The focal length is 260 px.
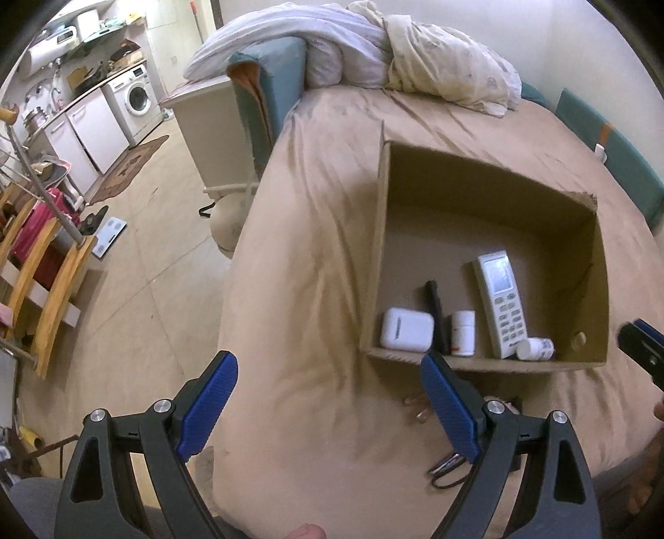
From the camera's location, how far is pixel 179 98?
1.766 ft

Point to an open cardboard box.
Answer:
(598,265)

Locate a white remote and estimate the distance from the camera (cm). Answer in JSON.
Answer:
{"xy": [500, 301], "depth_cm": 23.8}

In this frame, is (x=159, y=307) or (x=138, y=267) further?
(x=138, y=267)

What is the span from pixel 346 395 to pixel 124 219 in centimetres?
156.3

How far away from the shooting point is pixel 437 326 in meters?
0.24

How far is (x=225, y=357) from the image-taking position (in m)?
0.10

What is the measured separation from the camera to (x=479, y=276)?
25.4 centimetres

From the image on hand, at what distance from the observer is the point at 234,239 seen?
870 millimetres

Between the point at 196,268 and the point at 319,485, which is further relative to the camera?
the point at 196,268

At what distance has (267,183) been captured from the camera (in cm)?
39.6

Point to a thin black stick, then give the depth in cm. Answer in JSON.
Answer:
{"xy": [436, 311], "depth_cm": 25.0}

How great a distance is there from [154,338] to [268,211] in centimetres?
72.9

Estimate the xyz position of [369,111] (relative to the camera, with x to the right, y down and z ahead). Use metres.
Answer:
(0.107, -0.453, 0.564)

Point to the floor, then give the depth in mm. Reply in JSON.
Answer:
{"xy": [145, 257], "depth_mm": 933}

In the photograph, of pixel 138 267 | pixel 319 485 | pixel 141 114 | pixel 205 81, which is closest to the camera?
pixel 319 485

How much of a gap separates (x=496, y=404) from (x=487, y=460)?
1.05 inches

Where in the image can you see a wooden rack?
[61, 295]

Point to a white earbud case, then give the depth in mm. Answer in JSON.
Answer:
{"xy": [406, 330], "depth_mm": 242}

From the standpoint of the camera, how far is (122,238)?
1.02 meters

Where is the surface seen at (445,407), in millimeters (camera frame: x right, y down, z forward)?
(43, 46, 79)

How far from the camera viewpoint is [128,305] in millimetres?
818

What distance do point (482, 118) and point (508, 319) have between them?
2.521 ft
